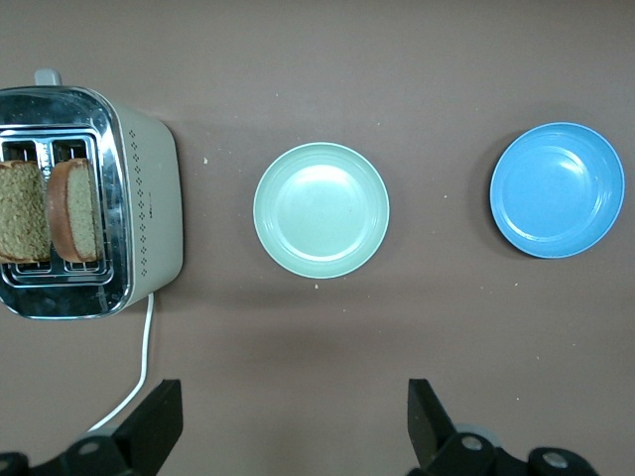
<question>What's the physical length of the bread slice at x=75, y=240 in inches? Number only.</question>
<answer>3.9</answer>
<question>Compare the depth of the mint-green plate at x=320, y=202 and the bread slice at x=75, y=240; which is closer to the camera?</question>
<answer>bread slice</answer>
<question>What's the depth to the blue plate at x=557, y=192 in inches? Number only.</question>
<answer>22.4</answer>
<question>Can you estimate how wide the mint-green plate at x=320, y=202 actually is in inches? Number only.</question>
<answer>7.8</answer>
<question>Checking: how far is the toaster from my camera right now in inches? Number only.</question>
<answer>15.3</answer>
